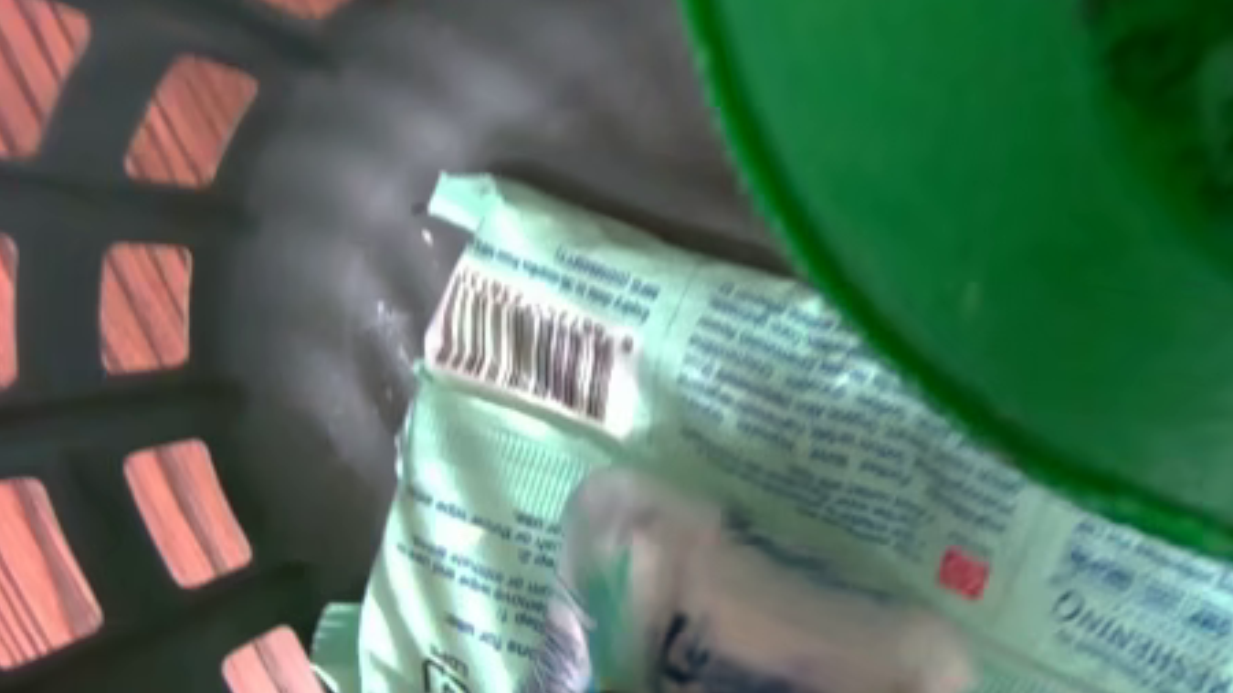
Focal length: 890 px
The real width of the white barcode label located at x=516, y=343 is roughly 1.3 cm.
The camera depth at the white barcode label located at x=516, y=343 is 11.2 cm.
